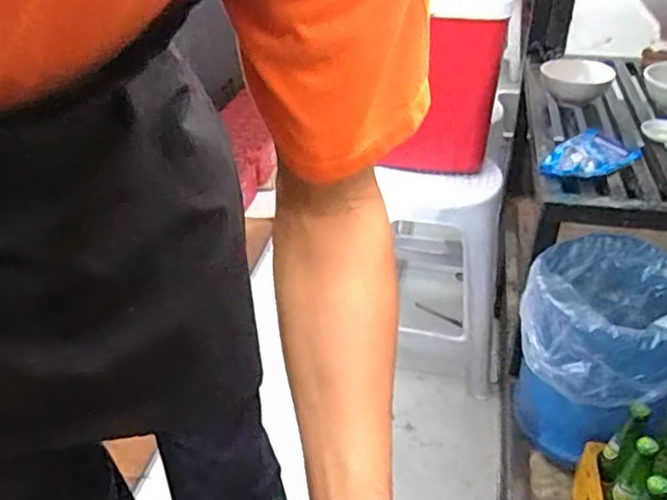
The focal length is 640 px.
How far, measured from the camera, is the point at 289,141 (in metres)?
0.349

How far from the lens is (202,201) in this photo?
580 mm

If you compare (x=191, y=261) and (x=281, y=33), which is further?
(x=191, y=261)

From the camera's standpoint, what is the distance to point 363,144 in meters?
0.355

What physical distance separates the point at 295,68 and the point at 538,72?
126.1cm

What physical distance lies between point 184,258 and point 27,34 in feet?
1.099

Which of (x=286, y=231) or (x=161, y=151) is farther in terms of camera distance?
(x=161, y=151)

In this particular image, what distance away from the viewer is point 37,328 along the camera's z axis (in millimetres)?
515

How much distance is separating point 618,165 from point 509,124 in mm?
572

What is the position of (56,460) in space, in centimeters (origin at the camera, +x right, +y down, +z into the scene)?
(-31.4, 23.9, 72.2)

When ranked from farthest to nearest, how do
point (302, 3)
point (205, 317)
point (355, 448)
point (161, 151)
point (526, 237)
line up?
point (526, 237)
point (205, 317)
point (161, 151)
point (355, 448)
point (302, 3)

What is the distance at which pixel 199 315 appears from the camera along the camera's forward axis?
1.970 ft

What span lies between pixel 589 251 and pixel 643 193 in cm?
12.8

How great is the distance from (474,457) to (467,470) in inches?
1.30

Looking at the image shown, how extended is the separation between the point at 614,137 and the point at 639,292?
351 millimetres

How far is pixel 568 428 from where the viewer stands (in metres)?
1.022

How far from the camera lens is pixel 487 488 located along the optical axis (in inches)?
46.41

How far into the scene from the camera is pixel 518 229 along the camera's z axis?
170.4 cm

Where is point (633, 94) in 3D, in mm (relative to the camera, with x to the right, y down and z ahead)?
(667, -346, 1415)

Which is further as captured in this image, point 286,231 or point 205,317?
point 205,317

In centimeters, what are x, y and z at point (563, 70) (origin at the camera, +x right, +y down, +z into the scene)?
(49.7, -38.8, 137.5)

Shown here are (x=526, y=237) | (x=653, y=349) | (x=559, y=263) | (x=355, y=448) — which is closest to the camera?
(x=355, y=448)

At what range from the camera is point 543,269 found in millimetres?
1004
